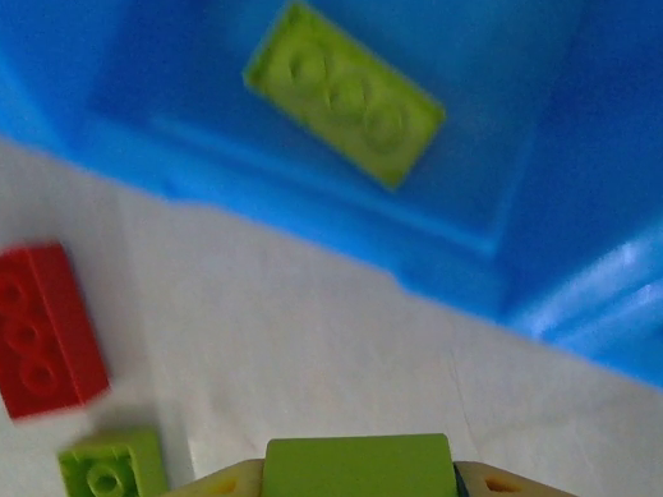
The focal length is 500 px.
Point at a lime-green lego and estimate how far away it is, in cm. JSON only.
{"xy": [374, 115], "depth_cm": 16.9}
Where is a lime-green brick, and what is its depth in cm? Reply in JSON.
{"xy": [113, 472], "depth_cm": 19.6}
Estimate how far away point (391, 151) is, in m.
0.175
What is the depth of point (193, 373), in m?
0.209
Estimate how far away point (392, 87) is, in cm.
17.0
